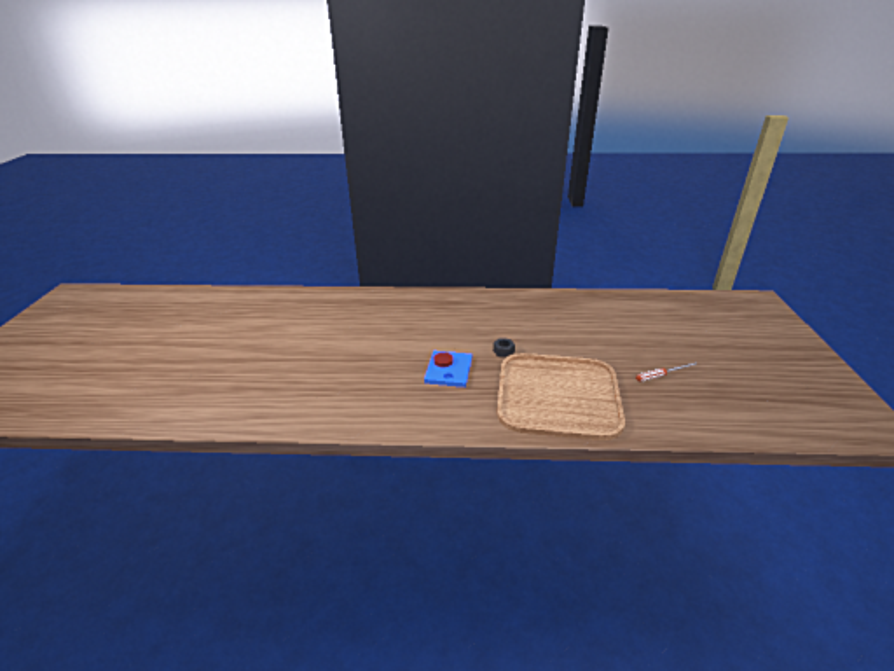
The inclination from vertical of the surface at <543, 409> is 90 deg.
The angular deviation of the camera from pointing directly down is 56 deg.
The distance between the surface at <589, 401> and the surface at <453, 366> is 0.261 m.
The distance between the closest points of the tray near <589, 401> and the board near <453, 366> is 0.061 m.
